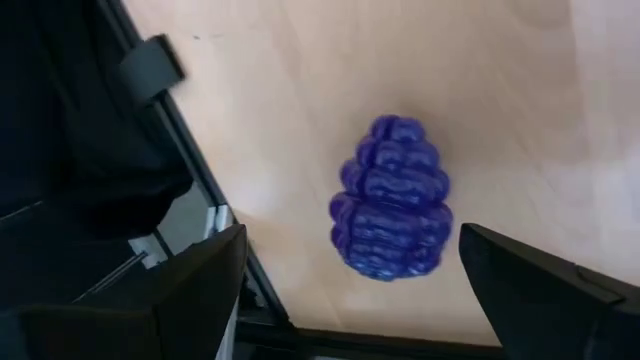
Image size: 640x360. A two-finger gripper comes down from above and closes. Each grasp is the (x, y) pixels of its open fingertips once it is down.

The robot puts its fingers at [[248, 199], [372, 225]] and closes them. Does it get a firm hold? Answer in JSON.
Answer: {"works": false, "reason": "finger_hits_object"}

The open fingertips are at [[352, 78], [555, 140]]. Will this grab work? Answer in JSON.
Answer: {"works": false, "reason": "slips"}

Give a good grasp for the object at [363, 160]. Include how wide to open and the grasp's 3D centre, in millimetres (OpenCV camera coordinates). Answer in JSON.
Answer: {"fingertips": [[326, 147], [486, 223]], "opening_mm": 69, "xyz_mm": [32, 1, 129]}

